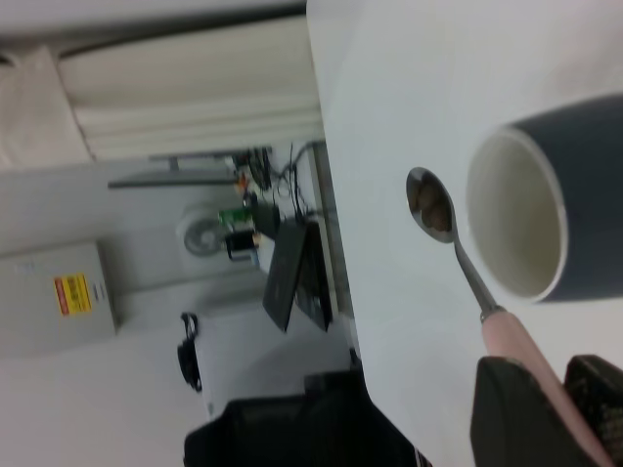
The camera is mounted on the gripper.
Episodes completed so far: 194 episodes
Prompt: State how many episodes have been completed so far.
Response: 194 episodes

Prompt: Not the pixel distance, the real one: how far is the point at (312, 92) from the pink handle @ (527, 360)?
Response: Approximately 754mm

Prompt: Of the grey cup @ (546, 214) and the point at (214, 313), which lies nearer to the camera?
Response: The grey cup @ (546, 214)

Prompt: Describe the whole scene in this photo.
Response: A dark gripper at the bottom right holds a spoon with a pink handle over a white surface, close to a dark grey cup with a pale inside. Off to the left, beyond the edge of the surface, there are cables, dark screen-like panels and other equipment. A pale box with a yellow and red label is at the far left.

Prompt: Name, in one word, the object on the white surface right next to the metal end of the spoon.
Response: Cup

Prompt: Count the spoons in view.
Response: One spoon

